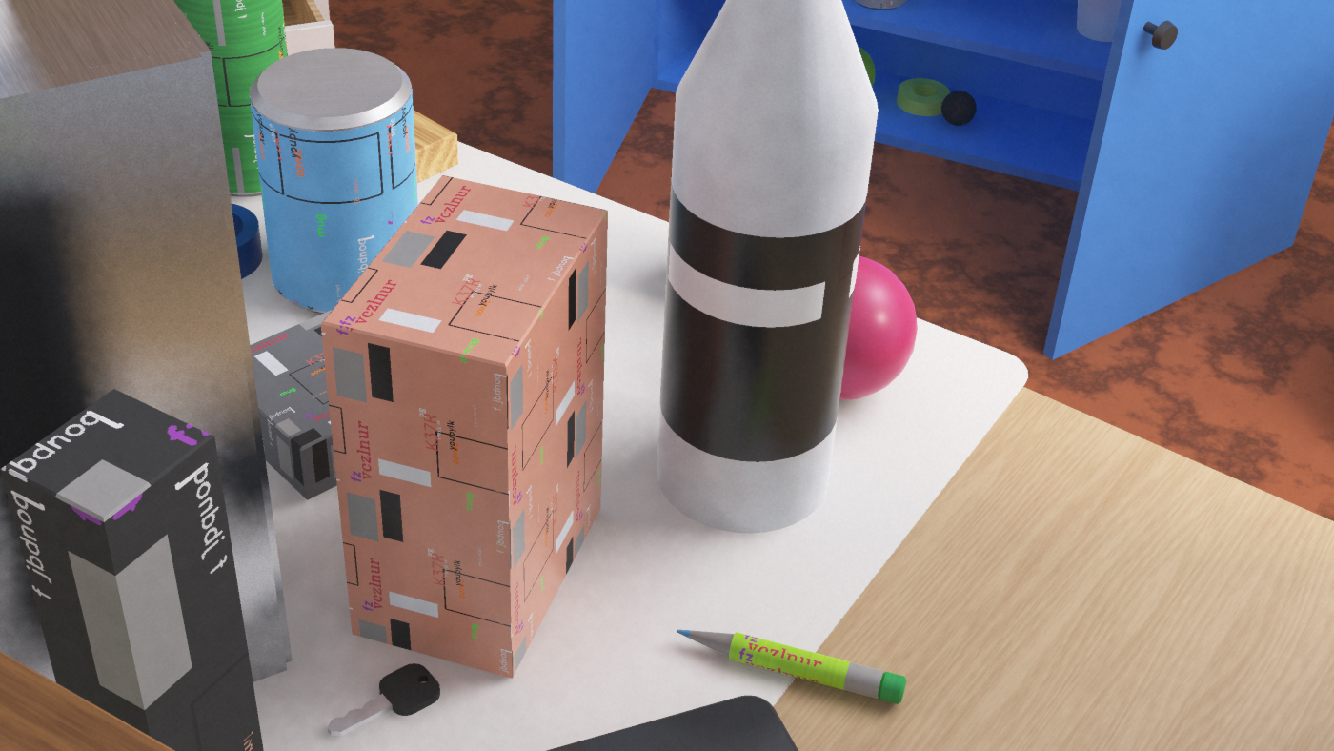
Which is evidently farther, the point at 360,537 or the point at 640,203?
the point at 640,203

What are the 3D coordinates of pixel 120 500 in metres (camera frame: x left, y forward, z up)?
(0.146, 0.462, -0.033)

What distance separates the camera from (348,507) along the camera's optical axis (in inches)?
25.00

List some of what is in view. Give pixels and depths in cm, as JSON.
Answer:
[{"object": "can", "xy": [332, 167], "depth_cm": 78.6}, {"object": "key", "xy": [393, 697], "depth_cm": 65.0}]

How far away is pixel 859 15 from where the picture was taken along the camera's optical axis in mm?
2163

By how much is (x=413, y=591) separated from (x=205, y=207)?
0.608 ft

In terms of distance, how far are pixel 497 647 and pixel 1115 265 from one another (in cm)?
135.1

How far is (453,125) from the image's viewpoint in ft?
7.364

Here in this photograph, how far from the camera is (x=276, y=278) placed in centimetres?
84.3

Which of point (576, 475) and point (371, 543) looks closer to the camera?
point (371, 543)

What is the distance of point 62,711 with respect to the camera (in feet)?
1.271

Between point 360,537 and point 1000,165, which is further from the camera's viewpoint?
point 1000,165

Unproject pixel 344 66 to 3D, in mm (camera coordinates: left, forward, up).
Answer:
(151, 812, 145)

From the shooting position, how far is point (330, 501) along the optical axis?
0.738m

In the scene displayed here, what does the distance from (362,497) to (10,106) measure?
203 mm

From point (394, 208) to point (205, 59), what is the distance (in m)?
0.311

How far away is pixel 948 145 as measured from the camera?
7.315ft

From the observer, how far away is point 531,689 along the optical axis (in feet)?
2.168
